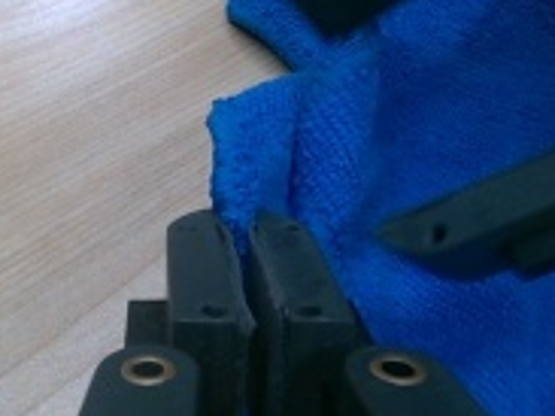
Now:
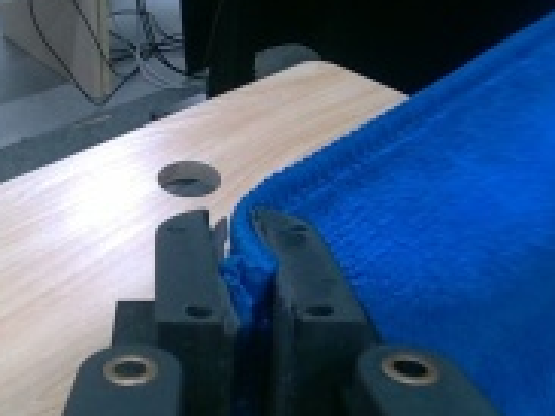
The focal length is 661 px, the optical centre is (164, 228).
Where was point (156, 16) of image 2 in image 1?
out of view
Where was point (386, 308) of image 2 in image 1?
moved
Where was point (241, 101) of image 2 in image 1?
out of view
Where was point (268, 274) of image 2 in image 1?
on the gripper
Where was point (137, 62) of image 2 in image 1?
out of view
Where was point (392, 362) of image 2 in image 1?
on the gripper
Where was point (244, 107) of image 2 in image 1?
out of view
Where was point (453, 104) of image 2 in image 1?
moved
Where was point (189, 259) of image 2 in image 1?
on the gripper
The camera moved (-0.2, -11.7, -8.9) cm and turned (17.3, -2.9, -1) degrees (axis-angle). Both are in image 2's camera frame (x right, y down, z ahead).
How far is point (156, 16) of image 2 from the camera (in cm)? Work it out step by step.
Same point in image 1: out of view, so can't triangulate
Estimated depth ≈ 218.0 cm
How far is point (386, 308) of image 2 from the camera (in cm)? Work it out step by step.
Same point in image 1: it moved, so can't triangulate
Estimated depth ≈ 13.8 cm
